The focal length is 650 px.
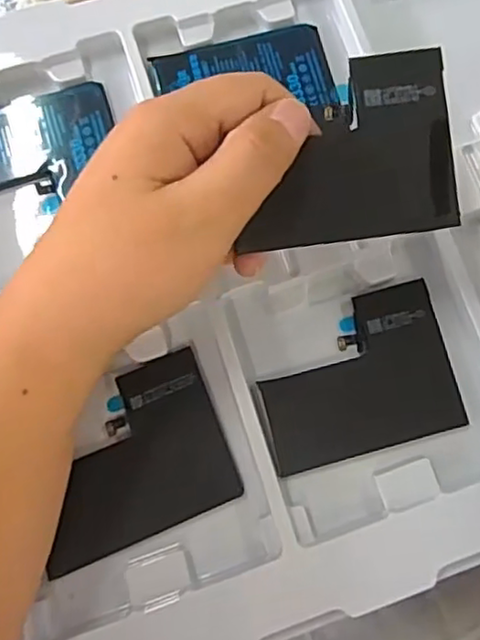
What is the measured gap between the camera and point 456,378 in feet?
0.870

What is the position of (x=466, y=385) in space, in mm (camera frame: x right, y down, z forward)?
(94, 26, 265)

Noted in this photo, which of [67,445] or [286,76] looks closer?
[67,445]

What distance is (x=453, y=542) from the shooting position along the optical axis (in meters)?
0.245

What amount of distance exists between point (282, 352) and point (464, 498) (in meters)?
0.089

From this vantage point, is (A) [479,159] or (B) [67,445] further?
(A) [479,159]

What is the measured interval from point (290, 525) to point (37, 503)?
89 millimetres

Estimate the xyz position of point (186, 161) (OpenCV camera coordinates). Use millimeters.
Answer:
(-16, -51, 202)

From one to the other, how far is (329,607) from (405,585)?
0.094 feet

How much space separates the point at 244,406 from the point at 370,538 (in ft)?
0.221

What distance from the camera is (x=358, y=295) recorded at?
0.269 metres

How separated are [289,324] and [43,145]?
0.132 metres

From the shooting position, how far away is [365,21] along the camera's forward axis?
28.9 cm

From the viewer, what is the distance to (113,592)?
0.260 m

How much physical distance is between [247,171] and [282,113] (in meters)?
0.026

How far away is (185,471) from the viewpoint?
0.874 feet

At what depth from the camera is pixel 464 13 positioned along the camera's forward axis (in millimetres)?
289

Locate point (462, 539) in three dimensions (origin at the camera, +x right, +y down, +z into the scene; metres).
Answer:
(0.083, 0.080, 0.246)

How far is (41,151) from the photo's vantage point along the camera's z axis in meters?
0.283

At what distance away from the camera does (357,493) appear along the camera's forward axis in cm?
26.2
